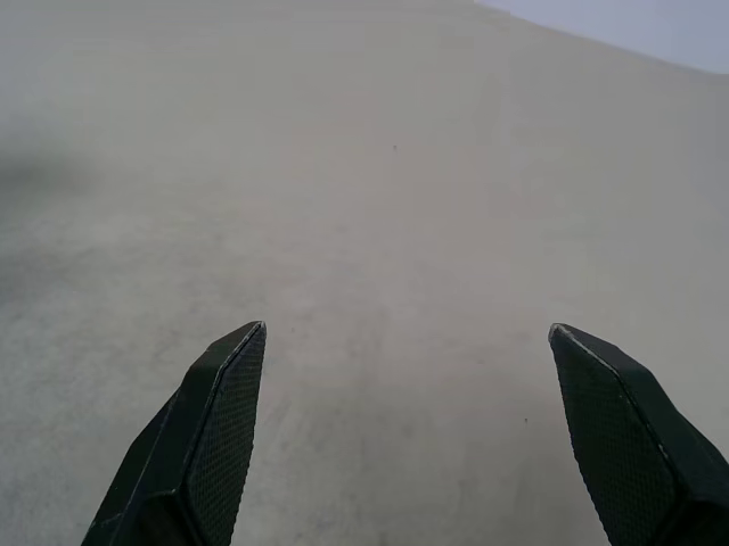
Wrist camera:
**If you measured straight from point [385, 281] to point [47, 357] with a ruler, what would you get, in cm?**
About 13 cm

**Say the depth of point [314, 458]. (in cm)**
About 13 cm

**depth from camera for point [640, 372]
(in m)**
About 0.08 m

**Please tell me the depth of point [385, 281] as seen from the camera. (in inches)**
About 8 in

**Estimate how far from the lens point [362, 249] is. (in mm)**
About 205 mm

